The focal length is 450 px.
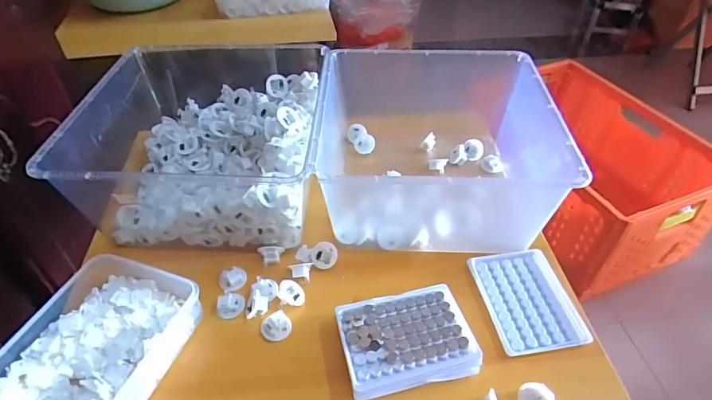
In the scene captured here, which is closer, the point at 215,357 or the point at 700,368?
the point at 215,357

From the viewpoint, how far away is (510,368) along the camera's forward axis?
46.8 centimetres

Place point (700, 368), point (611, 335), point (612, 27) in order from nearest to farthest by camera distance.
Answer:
point (611, 335)
point (700, 368)
point (612, 27)

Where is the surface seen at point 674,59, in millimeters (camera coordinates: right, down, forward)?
(1045, -462, 1472)

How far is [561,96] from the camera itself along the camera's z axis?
1.314 meters

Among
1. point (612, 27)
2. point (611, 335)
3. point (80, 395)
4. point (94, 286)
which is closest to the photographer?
point (80, 395)

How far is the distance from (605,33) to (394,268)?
5.700 ft

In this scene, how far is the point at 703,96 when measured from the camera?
1524 mm

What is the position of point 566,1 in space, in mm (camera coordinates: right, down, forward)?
(952, -894, 2025)

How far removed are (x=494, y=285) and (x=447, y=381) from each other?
0.442 feet

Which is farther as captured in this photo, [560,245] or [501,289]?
[560,245]

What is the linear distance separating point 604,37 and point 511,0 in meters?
0.539

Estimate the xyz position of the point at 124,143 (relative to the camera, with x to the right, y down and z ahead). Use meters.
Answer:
(-0.326, -0.079, 0.632)

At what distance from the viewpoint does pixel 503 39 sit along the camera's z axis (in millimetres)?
1936

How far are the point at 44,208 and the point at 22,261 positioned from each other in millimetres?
86

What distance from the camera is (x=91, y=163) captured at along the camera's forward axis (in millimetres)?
560

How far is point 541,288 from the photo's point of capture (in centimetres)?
52.9

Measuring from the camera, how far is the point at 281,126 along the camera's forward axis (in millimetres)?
592

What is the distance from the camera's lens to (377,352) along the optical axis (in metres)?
0.450

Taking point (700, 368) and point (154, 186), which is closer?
point (154, 186)

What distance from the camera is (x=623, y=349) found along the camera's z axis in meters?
0.965

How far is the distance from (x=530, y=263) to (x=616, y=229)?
18.00 inches

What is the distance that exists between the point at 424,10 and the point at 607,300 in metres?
1.719
